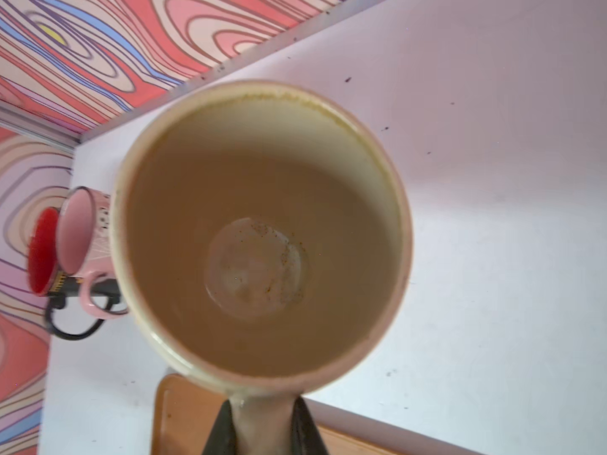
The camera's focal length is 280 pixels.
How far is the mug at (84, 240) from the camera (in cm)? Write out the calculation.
True span ~ 12.8 cm
Edges: (76, 188), (97, 317)
Apparent span = sqrt((97 - 76)**2 + (317 - 188)**2) = 131 px
Distance = focal length * true span / apparent span = 280 * 12.8 / 131 = 27.4 cm
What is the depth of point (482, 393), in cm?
18.5
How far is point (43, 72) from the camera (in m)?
0.455
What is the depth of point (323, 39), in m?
0.286
